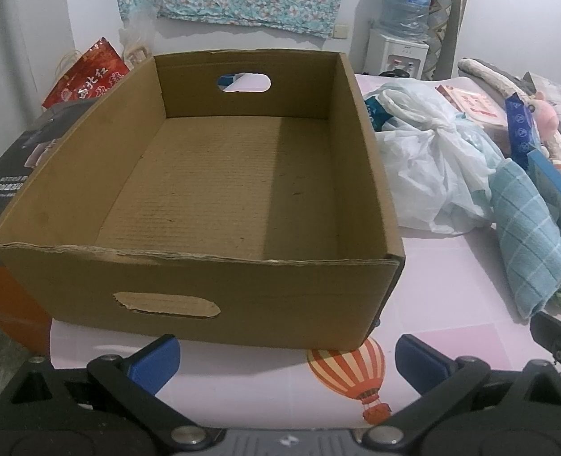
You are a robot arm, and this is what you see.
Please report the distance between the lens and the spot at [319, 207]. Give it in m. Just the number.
0.348

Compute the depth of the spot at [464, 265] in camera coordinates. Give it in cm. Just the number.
30.9

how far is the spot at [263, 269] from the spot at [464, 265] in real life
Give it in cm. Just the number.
24.4

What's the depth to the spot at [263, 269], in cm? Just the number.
16.6

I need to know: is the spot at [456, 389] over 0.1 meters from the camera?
nope

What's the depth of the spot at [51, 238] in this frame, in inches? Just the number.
9.4

